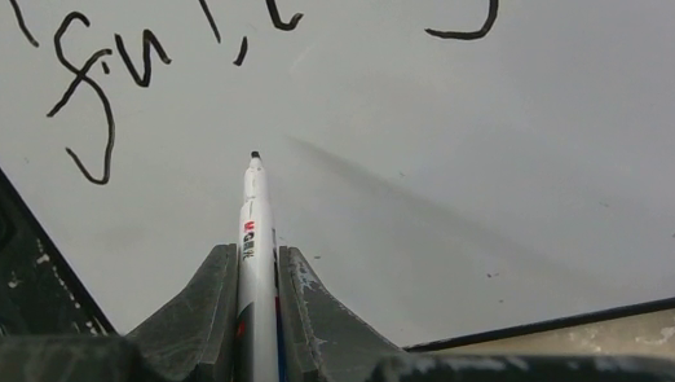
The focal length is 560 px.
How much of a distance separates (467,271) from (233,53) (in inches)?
4.79

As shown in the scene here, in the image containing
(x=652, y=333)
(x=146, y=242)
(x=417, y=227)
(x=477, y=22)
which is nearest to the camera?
(x=477, y=22)

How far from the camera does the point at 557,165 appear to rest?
0.19 m

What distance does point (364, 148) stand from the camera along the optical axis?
7.90 inches

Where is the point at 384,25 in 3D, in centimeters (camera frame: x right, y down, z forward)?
(1.4, -5.2, 17.5)

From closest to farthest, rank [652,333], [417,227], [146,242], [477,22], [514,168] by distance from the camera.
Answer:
1. [477,22]
2. [514,168]
3. [417,227]
4. [146,242]
5. [652,333]

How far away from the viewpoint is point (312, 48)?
0.18m

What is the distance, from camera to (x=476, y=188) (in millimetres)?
204

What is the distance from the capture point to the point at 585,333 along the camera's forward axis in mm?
273

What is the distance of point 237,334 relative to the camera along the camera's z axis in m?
0.10

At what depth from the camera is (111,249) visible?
251mm

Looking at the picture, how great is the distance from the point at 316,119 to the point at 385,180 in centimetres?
3.4

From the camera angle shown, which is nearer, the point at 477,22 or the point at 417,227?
the point at 477,22

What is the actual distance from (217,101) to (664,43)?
139mm

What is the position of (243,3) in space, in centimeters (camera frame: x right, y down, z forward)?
(-3.1, -6.1, 17.7)

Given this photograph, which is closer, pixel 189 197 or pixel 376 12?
pixel 376 12

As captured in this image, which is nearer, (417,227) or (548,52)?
(548,52)

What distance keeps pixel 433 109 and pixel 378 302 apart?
0.306 feet

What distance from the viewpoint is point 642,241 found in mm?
205

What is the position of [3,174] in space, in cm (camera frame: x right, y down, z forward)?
(-15.0, -0.7, 23.5)

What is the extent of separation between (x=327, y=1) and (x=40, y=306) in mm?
323

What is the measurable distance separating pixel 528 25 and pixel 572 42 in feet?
0.04

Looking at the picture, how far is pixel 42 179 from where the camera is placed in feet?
0.77
